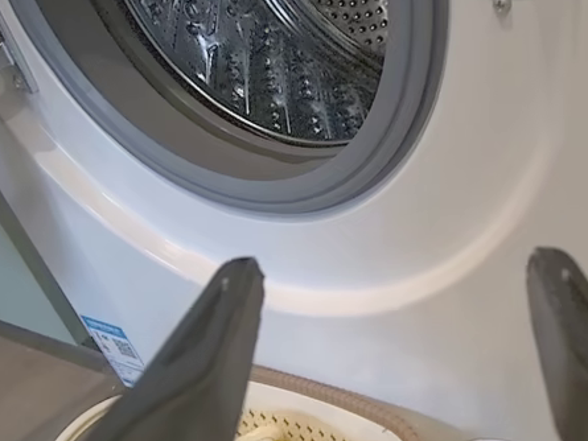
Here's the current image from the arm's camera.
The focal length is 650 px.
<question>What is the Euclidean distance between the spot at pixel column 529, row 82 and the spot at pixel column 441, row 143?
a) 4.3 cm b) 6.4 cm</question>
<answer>b</answer>
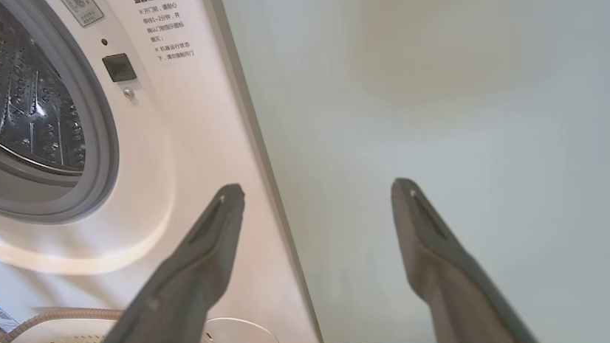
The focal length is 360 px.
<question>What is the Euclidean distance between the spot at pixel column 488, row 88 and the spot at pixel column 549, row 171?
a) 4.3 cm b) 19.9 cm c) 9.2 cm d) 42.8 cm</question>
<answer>c</answer>
